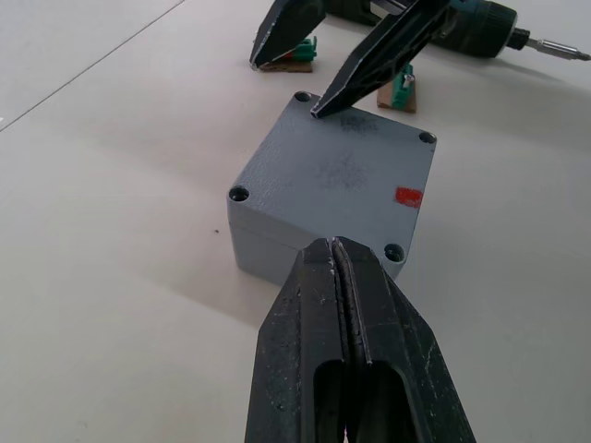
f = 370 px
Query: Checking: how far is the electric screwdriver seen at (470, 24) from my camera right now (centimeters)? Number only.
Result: 29.3
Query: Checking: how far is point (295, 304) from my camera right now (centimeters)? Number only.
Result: 6.9
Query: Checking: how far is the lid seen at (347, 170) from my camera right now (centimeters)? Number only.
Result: 14.8
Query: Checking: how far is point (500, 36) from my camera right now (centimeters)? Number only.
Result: 29.0
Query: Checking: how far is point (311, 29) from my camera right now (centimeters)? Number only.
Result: 19.1
